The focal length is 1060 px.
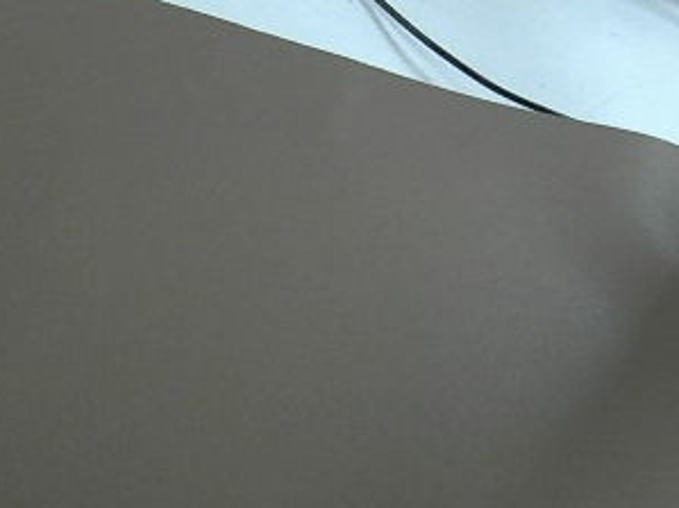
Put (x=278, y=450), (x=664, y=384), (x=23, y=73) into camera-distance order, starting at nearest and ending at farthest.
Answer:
(x=278, y=450), (x=664, y=384), (x=23, y=73)

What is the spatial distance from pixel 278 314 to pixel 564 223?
0.090 meters

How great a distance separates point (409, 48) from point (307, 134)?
0.214 metres

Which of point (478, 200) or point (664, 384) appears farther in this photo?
point (478, 200)

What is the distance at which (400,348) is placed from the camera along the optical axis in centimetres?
25.2

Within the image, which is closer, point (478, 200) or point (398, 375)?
point (398, 375)

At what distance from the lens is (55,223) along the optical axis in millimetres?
259

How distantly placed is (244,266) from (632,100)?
305mm

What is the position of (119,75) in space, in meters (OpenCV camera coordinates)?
(-0.058, -0.047, 0.295)

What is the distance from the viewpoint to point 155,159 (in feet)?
0.914

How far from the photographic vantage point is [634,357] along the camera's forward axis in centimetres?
26.6

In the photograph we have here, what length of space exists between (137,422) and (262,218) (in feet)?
0.220

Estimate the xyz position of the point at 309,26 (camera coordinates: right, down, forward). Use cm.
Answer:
(-1.2, -10.2, 48.9)

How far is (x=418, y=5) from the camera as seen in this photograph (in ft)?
1.692

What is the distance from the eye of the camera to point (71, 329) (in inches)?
9.49

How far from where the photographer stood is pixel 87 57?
0.974 ft

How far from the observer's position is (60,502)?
0.214 metres

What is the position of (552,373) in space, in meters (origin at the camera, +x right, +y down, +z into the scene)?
(0.053, 0.029, 0.257)

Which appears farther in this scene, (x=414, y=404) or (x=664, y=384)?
(x=664, y=384)

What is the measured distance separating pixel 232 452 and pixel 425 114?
12.7cm

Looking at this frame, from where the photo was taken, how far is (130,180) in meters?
0.272

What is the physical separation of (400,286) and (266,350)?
1.58 inches

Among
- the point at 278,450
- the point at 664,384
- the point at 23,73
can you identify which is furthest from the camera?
the point at 23,73
